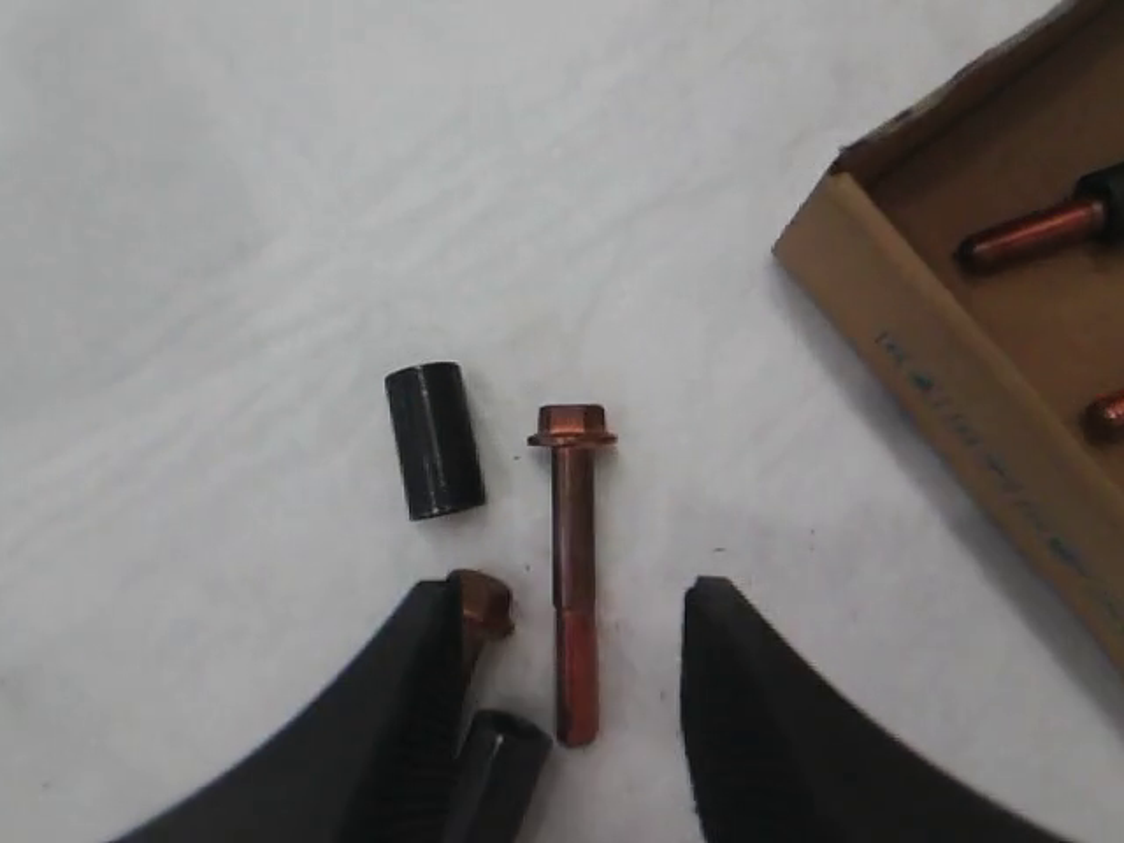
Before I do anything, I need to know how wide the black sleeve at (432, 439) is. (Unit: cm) 1.7 cm
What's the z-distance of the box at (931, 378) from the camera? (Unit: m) Estimated at 0.171 m.
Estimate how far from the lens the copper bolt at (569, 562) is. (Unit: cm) I'd say 19.3 cm.
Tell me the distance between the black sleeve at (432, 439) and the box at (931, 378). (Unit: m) Estimated: 0.105 m.
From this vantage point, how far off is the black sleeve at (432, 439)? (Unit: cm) The black sleeve at (432, 439) sits about 19.1 cm away.
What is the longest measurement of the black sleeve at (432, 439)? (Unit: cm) My estimate is 3.4 cm.
